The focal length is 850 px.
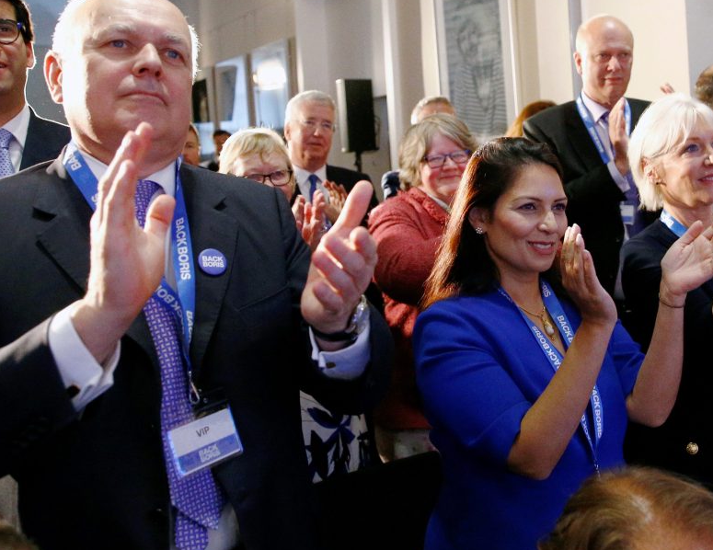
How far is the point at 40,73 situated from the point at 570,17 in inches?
139

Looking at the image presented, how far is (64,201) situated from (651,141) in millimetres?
1678

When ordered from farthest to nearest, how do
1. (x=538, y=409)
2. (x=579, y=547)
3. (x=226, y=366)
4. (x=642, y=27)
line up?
(x=642, y=27)
(x=538, y=409)
(x=226, y=366)
(x=579, y=547)

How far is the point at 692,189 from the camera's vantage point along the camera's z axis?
7.35 feet

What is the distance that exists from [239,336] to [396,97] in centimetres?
544

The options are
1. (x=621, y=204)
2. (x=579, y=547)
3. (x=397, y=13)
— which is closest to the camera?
(x=579, y=547)

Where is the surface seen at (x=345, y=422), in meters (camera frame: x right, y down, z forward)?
(-0.03, 0.41, 2.36)

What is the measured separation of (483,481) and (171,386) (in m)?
0.65

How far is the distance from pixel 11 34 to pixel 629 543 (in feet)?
6.33

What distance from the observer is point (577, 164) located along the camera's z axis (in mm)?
3147

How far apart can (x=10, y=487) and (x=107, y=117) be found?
0.65 meters

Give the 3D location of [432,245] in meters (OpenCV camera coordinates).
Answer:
(0.22, -0.09, 2.47)

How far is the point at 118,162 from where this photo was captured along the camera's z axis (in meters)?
1.08

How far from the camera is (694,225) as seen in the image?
6.32 feet

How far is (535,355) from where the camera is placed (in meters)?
1.70

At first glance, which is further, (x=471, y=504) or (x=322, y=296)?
(x=471, y=504)

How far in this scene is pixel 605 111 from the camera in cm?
328

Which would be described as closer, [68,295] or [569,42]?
[68,295]

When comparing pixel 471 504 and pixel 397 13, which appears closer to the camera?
pixel 471 504

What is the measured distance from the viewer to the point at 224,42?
8593 mm

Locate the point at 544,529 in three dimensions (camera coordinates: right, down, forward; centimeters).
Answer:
(34, 46, 155)

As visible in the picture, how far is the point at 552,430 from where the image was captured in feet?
4.90

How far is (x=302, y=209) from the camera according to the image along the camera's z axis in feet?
8.13
